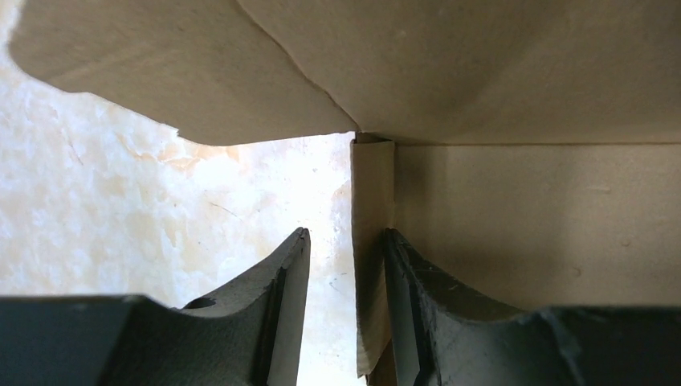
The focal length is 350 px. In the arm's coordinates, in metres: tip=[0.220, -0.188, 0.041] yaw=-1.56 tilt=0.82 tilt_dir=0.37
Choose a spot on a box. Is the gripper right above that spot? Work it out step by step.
Box: pixel (507, 100)
Going straight down, the gripper lands at: (365, 225)
Offset right in the image ≈ 0.059 m
Offset up in the image ≈ 0.050 m
Image right, in the arm's axes = (cos(yaw), sin(yaw)) = (cos(-1.56), sin(-1.56)) = (0.011, -1.000)
Image up, in the arm's axes = (-sin(yaw), cos(yaw)) = (1.000, 0.011)
Move = offset right × image right + offset up × image up = 0.059 × (0.011, -1.000) + 0.050 × (1.000, 0.011) = (0.051, -0.058) m
New position = tip + move = (0.220, -0.188) + (0.051, -0.058) = (0.271, -0.246) m
Length of the move = √(0.051² + (-0.058)²) = 0.077 m
Lined up (within 0.02 m)? 0.077 ≥ 0.02, so no
